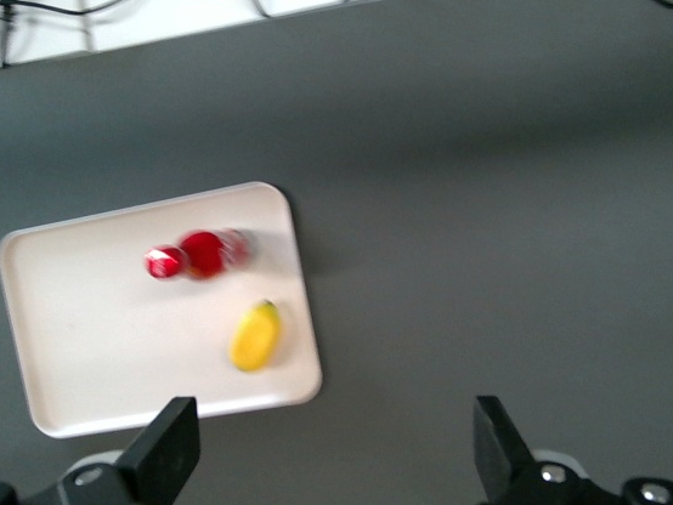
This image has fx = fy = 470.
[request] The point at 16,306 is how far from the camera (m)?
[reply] 0.607 metres or so.
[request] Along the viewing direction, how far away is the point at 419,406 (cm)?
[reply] It's about 55.9 centimetres away.
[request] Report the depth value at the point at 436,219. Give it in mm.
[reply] The camera is 545 millimetres from the point at 436,219.
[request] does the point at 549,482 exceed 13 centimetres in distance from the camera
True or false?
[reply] False.
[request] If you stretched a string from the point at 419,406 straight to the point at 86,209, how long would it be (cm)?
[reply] Around 47.4 centimetres, point to point.
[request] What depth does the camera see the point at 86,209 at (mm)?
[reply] 591 millimetres from the camera.
